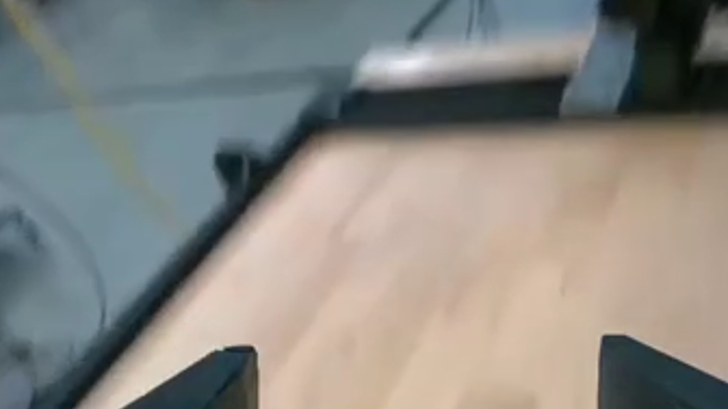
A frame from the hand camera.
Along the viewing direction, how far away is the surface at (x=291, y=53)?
3.61 m
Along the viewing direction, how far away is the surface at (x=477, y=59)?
0.77 m
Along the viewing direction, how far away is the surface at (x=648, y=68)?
0.57 m
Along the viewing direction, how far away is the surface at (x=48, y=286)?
2.55 m
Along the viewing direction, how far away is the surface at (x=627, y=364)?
0.10 m
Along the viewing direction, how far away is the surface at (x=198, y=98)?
3.57 m
